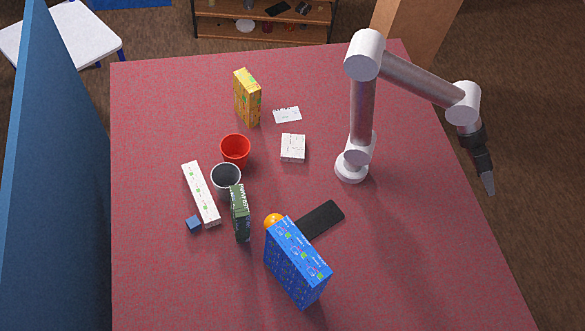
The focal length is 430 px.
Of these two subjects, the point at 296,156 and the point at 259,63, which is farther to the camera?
the point at 259,63

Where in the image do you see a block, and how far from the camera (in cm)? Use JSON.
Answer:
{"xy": [193, 223], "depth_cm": 113.6}

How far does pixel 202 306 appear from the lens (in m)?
1.061

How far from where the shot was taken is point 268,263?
43.12 inches

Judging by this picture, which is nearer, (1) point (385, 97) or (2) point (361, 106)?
(2) point (361, 106)

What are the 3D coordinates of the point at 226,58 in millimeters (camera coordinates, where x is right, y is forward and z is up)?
(-227, 1490, 367)

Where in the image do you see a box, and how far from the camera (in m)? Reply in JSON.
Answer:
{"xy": [239, 213], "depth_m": 1.012}

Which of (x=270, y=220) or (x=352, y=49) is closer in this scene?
(x=352, y=49)

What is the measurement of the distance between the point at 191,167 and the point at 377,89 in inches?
27.08

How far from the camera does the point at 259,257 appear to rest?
113.8 cm

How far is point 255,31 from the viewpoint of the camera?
2777mm

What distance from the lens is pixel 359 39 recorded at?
2.977ft

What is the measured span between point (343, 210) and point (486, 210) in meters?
1.363

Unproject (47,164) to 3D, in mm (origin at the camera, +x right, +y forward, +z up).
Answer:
(-600, 1059, 3)

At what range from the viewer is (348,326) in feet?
3.509

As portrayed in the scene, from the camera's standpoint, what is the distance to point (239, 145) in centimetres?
125.7

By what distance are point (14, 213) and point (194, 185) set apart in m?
0.440

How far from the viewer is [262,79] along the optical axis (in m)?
1.457

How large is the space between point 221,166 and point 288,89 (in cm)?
42.0
